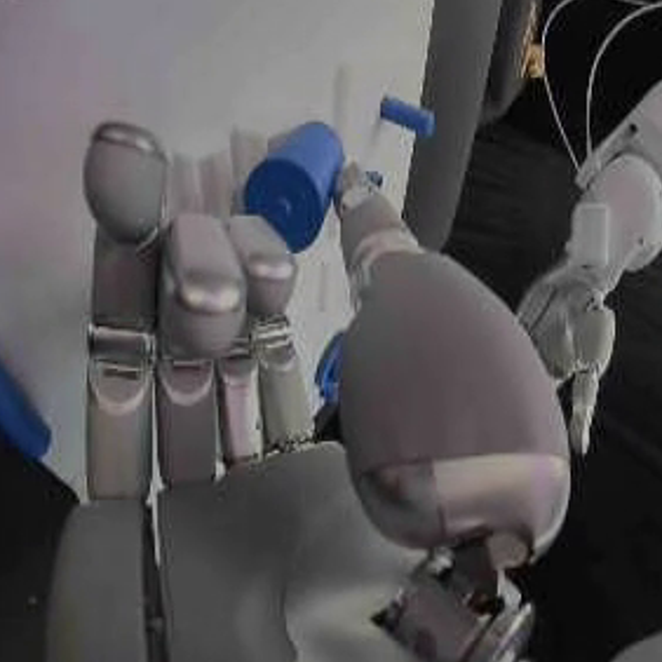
Give the depth of the spot at (428,59) relative to the camera. In inches, please. Roughly is fine.
10

the depth at the spot at (437,153)? In inches, please. Roughly is fine.
16

Is the spot at (451,127) less than 10 inches out from the lens?
Nope

What's the depth to the spot at (505,287)? In inches, please. Roughly is fine.
49

